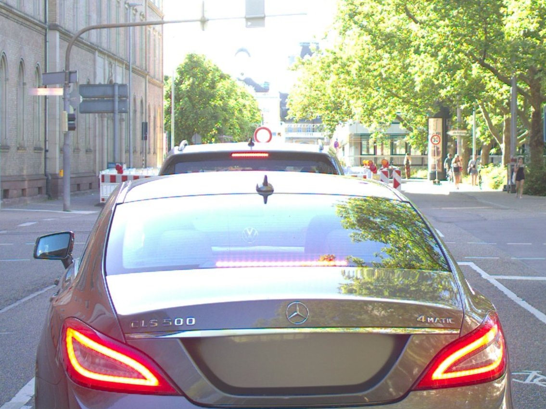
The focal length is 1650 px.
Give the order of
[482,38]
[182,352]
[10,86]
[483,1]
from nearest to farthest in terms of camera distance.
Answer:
1. [182,352]
2. [10,86]
3. [483,1]
4. [482,38]

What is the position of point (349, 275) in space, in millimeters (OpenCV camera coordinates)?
(288, 264, 6196)

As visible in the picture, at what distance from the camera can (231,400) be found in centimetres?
571

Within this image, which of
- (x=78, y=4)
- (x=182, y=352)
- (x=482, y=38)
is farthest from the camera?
(x=482, y=38)

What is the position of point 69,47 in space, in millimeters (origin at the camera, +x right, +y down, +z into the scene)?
(-6985, -5371, 56904)

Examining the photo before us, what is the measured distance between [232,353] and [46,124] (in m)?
49.1

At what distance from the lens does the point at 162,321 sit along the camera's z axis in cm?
568

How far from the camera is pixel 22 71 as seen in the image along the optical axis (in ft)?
165

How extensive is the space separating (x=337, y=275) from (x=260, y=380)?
0.68m

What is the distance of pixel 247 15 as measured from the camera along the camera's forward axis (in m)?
47.8

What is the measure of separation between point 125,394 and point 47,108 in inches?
1930

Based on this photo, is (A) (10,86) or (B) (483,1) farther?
(B) (483,1)

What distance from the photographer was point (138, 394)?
226 inches

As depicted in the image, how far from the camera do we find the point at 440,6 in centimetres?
6778

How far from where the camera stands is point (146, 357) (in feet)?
18.6

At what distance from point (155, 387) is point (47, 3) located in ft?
162

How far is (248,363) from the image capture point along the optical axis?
5.71 m

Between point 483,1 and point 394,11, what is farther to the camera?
point 394,11

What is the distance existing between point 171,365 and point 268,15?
4261 centimetres

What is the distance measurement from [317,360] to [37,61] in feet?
157

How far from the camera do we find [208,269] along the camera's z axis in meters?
6.16

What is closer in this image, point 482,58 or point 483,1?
point 483,1

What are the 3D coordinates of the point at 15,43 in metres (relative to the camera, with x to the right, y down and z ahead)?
(-6.98, -4.34, 44.93)
